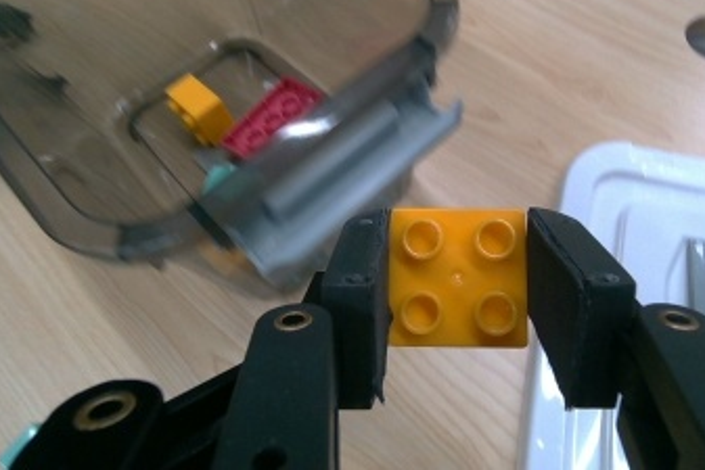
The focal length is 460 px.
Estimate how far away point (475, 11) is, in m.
0.35
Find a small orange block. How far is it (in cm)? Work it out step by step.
Location: (197, 103)
Opposite edges: (182, 124), (214, 95)
Size in pixels = sqrt((214 - 182)^2 + (124 - 95)^2) = 43 px
Physical size: about 2.7 cm
Depth = focal length * physical size / size in pixels = 460 * 2.7 / 43 = 28.9 cm
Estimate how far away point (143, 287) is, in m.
0.26
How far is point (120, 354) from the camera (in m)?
0.24
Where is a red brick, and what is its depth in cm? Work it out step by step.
Location: (273, 118)
Opposite edges: (234, 153), (305, 85)
Size in pixels = sqrt((305 - 234)^2 + (153 - 85)^2) = 98 px
Physical size: about 6.4 cm
Depth = focal length * physical size / size in pixels = 460 * 6.4 / 98 = 30.0 cm
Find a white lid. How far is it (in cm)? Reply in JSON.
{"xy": [649, 262], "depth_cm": 24.7}
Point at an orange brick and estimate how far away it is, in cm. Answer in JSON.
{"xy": [459, 276], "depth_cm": 9.8}
